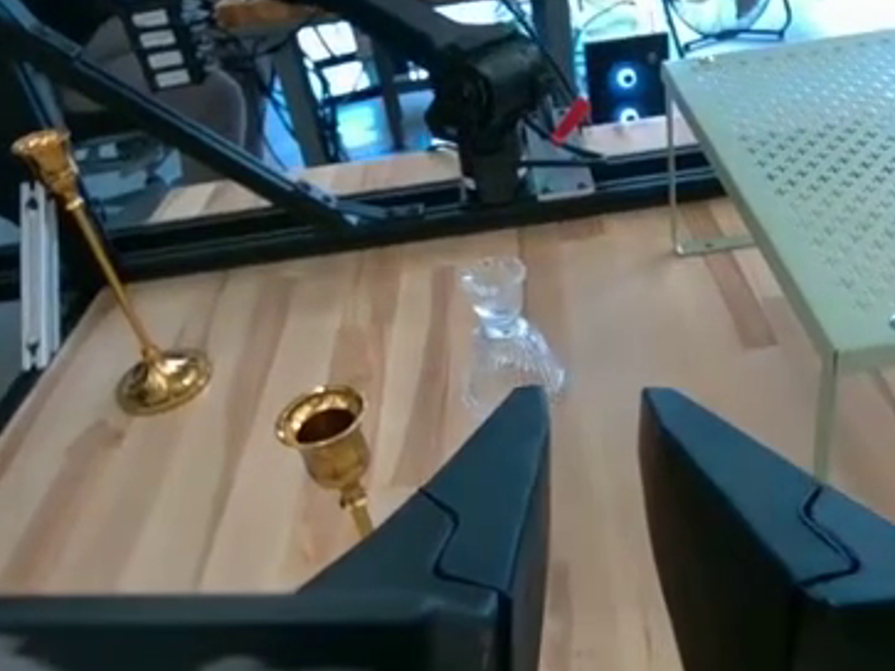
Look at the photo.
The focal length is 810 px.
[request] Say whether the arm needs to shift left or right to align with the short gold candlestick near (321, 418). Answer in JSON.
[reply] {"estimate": "left"}
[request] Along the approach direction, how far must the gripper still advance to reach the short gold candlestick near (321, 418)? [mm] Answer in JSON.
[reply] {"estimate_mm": 165}
